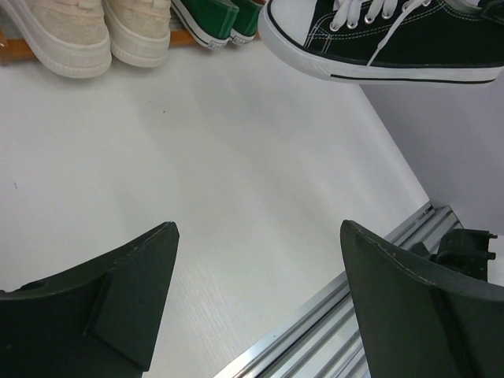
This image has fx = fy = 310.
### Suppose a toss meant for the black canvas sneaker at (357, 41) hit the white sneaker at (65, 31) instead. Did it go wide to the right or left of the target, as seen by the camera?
Left

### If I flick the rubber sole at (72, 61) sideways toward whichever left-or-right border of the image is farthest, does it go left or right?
Right

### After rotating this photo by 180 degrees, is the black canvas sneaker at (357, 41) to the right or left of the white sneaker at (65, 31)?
Left

